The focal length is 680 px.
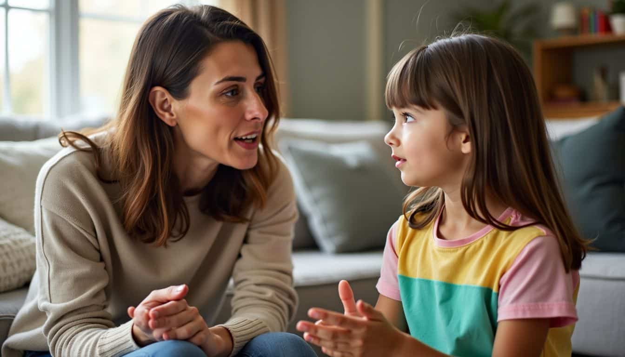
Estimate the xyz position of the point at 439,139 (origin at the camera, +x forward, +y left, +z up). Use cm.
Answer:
(120, -22, 7)

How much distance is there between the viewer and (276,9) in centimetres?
424

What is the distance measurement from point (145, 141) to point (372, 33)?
3768 millimetres

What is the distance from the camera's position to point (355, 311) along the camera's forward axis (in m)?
1.11

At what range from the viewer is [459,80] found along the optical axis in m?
1.17

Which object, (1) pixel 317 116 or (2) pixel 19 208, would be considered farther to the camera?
(1) pixel 317 116

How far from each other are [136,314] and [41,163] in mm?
907

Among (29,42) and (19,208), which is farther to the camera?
(29,42)

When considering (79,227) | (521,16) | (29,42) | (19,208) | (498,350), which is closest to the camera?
(498,350)

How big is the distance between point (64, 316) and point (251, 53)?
0.70m

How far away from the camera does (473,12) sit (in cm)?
559

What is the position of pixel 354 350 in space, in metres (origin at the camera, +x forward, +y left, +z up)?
(1.03, -0.06, -0.26)

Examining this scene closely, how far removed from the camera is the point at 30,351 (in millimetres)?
1514

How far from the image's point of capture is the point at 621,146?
2422 mm

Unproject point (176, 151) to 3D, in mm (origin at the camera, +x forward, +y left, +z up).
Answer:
(1595, 322, 64)

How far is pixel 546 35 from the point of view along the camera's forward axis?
6035 mm

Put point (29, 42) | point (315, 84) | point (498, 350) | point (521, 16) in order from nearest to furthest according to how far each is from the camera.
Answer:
point (498, 350) → point (29, 42) → point (315, 84) → point (521, 16)

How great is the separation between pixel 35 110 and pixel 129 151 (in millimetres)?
2481

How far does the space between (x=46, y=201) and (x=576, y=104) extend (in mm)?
4877

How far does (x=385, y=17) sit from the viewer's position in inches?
203

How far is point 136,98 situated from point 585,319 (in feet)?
4.89

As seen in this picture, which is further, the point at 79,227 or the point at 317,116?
the point at 317,116

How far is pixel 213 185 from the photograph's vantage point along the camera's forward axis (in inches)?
65.2
